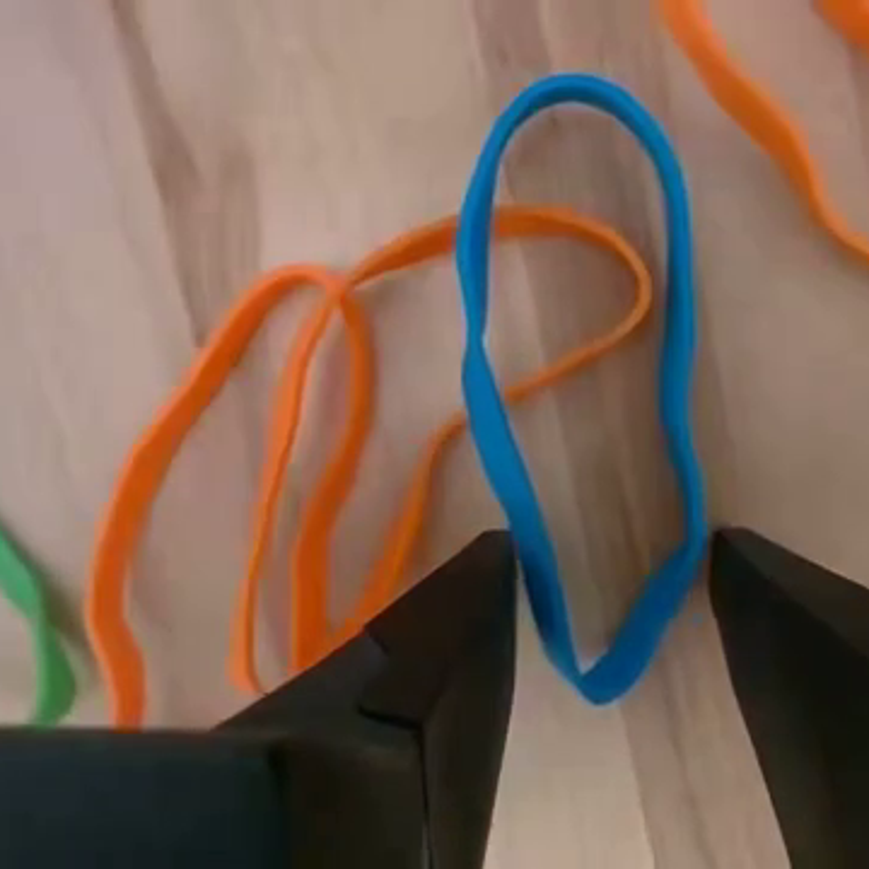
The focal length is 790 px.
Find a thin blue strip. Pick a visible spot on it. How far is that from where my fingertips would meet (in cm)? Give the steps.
Where the fingertips would meet: pixel (617, 578), depth ≈ 11.0 cm
Thin blue strip: pixel (616, 672), depth ≈ 10.8 cm
Forward = object depth - fingertip depth = 10.8 - 11.0 = -0.2 cm
Right of the fingertips ≈ 0.0 cm
Down from the fingertips ≈ 1.3 cm
Straight-line distance = sqrt(forward^2 + right^2 + down^2) = sqrt((-0.2)^2 + 0.0^2 + 1.3^2) = 1.3 cm
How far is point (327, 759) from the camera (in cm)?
4.0
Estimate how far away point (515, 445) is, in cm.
10.5
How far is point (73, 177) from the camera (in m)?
0.106
